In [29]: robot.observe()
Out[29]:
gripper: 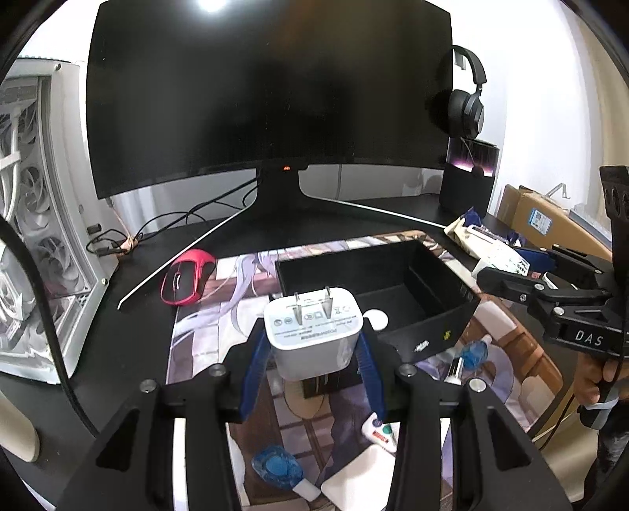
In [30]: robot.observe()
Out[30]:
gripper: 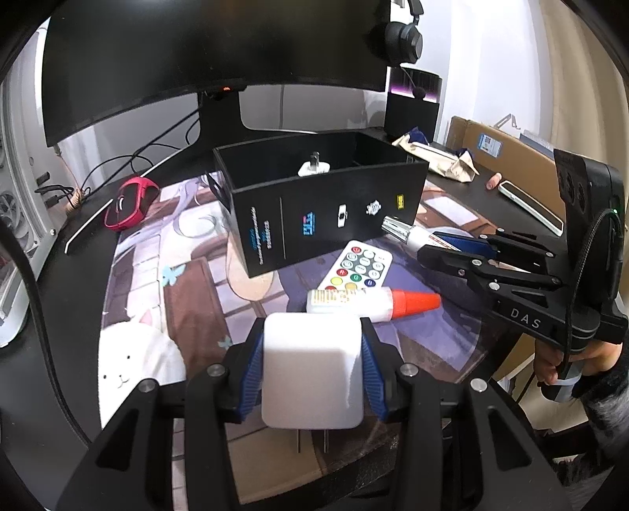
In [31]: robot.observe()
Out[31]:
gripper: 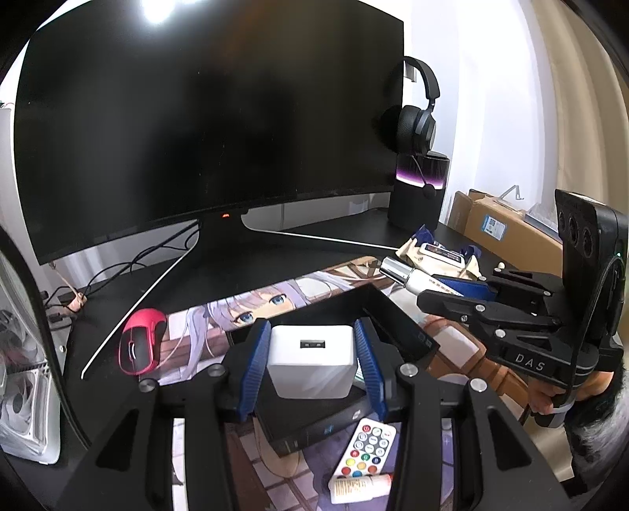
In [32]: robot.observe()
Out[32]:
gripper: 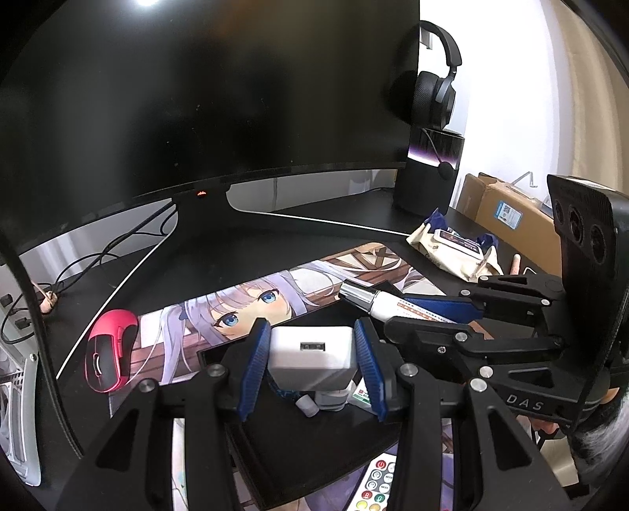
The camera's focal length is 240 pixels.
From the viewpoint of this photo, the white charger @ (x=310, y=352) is 10.8 cm away.
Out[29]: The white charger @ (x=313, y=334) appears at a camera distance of 9.6 cm.
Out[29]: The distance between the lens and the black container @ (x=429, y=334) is 18.6 cm.
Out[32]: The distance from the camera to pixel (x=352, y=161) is 29.4 cm.
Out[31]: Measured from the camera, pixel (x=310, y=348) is 10.9 cm away.
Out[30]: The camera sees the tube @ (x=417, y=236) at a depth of 17.5 cm.
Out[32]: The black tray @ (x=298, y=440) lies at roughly 16.0 cm from the camera.
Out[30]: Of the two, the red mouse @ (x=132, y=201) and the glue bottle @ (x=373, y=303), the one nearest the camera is the glue bottle.
